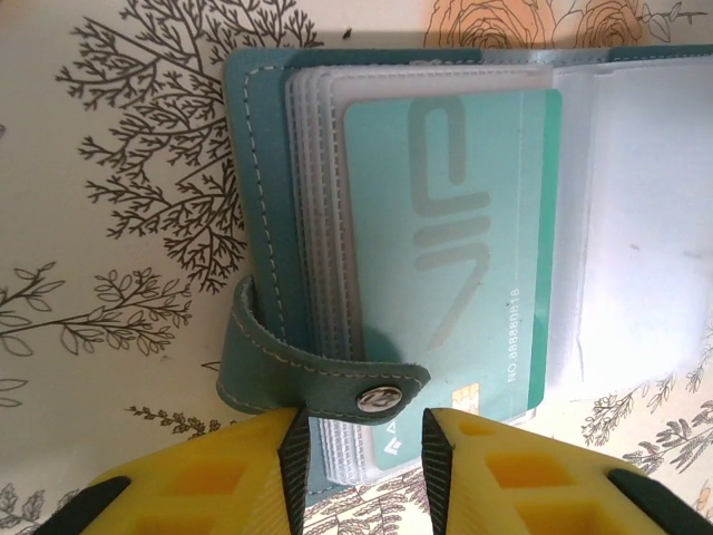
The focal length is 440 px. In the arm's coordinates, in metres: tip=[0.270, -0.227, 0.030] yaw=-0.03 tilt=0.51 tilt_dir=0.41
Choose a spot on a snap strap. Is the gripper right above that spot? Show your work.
Snap strap: at (333, 385)
Where the gripper would land: (368, 427)
Offset right in the picture: about -0.008 m
Offset up in the picture: about 0.013 m
Picture right, in the arm's axes = (cos(yaw), sin(yaw)) = (cos(-0.03), sin(-0.03)) = (1.000, -0.030)
Picture up, in the arm's axes = (-sin(yaw), cos(yaw)) = (0.030, 1.000)
Move = offset right * picture right + offset up * picture up = -0.008 * (1.000, -0.030) + 0.013 * (0.030, 1.000) = (-0.008, 0.013) m
New position = tip + move = (0.270, -0.227) + (-0.008, 0.013) = (0.262, -0.214) m
Distance to move = sqrt((-0.008)^2 + 0.013^2) = 0.015 m
Lined up (within 0.02 m)? 0.015 < 0.02, so yes
